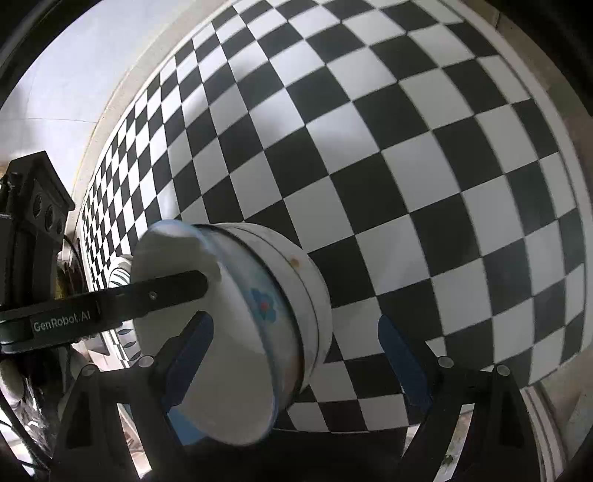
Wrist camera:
1. Where along the depth axis is pixel (397, 262), counting from the camera, in centimeters?
14.9
2. How long would a straight line from pixel (370, 315) to pixel (217, 197) be, in centimeters?
17.5
3. Please report the distance between the lens and pixel (370, 315). (Unit: centimeters)
16.2
